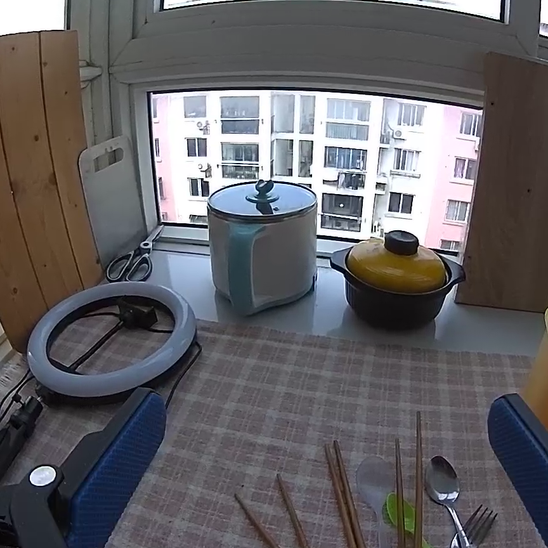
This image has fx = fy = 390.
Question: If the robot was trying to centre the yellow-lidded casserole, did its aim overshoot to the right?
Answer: No.

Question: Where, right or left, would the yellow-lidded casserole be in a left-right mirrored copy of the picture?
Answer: Left.

